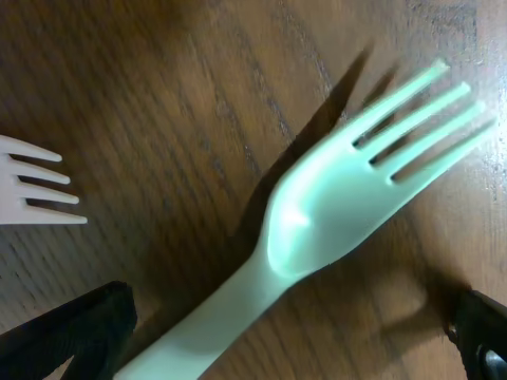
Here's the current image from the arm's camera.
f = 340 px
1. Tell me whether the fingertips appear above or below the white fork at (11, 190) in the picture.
below
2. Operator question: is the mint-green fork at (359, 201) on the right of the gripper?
yes
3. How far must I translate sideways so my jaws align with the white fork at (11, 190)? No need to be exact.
left: 8 cm
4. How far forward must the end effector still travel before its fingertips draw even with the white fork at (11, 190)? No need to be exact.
1 cm
